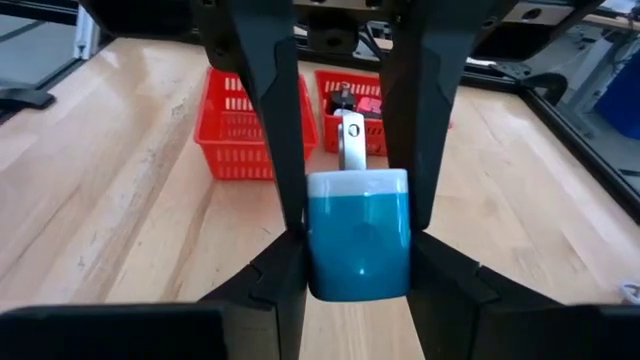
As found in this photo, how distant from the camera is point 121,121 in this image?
373mm

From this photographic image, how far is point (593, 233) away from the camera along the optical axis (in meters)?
0.357

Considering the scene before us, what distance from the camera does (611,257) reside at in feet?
1.094

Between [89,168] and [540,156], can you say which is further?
[540,156]

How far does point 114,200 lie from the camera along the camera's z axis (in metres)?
0.289

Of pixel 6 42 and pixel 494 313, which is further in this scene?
pixel 6 42

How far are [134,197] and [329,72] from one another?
0.269 metres

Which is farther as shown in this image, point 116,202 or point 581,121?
point 581,121

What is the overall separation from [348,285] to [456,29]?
0.258ft

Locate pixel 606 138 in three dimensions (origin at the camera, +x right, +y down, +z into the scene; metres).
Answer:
(2.125, -0.319, 2.393)

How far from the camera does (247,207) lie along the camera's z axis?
30.7cm

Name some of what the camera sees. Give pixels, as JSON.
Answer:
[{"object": "red trays", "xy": [309, 133]}]

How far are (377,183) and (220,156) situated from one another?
241 mm

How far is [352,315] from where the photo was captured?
245 millimetres

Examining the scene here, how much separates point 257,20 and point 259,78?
16 millimetres

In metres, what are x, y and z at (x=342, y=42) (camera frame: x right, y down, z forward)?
(0.009, -0.062, 0.144)

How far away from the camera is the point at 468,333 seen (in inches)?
2.45

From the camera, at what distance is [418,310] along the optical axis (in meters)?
0.086
